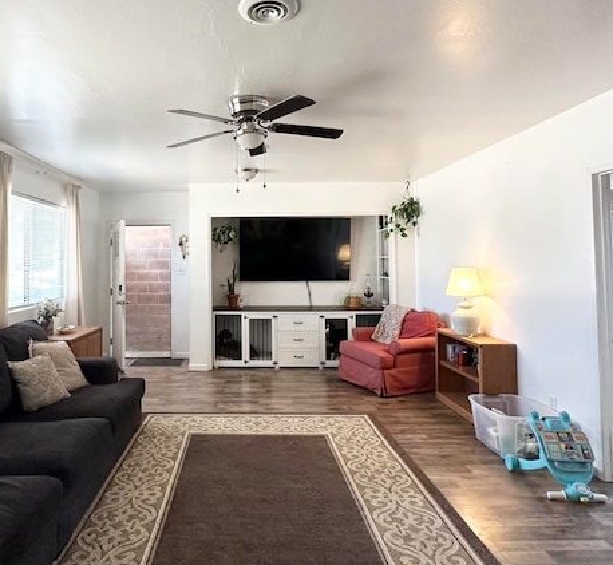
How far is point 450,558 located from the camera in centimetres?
221

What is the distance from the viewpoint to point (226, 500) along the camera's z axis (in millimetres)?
2676

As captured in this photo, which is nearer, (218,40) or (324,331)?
(218,40)

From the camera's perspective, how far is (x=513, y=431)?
319 cm

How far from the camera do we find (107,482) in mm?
2862

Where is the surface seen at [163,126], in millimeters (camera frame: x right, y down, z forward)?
(-1090, -1194, 3081)

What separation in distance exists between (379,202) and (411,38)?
12.9 ft

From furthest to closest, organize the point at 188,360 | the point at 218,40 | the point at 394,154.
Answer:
the point at 188,360 → the point at 394,154 → the point at 218,40

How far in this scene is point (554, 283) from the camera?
3.23 metres

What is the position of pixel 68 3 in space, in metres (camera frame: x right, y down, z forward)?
(-0.95, -1.11, 1.54)

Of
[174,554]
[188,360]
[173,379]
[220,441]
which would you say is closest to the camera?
[174,554]

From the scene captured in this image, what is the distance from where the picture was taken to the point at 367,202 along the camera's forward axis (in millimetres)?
5764

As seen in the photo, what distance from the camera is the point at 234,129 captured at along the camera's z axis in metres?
2.81

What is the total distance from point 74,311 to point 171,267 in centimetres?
159

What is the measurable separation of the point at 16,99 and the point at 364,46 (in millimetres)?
2208

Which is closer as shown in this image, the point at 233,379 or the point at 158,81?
the point at 158,81

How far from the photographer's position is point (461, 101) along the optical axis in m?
2.72

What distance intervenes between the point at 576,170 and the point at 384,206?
2982 mm

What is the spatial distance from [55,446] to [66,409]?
25.7 inches

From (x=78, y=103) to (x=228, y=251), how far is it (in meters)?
3.87

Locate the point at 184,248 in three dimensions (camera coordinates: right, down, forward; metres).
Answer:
(-1.87, -0.54, 6.32)

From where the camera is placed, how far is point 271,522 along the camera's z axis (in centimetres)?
247

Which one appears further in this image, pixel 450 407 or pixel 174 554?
pixel 450 407
